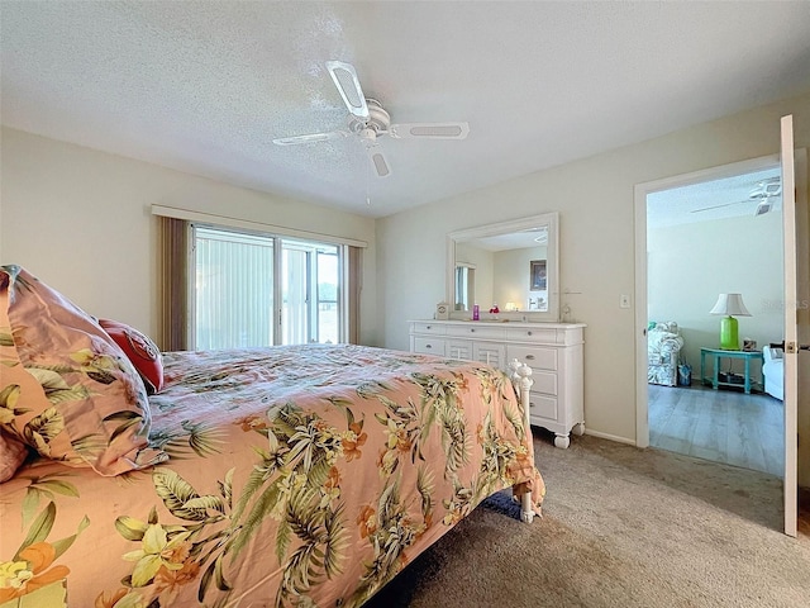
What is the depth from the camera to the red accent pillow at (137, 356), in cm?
131.7
